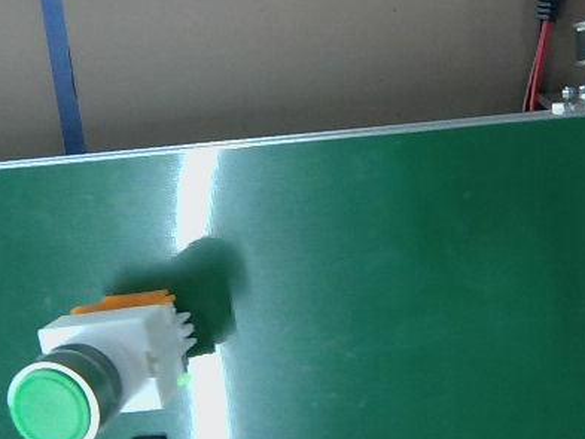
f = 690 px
Question: Give me the depth of the button at pixel (x=104, y=369). Measure in centimeters. Format: JSON
Answer: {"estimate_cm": 22}

Question: Give me the depth of the spot at (x=235, y=191). Measure in centimeters. Format: JSON
Answer: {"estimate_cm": 23}

Question: Give me the depth of the spot at (x=20, y=100). Measure in centimeters. Format: JSON
Answer: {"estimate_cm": 32}

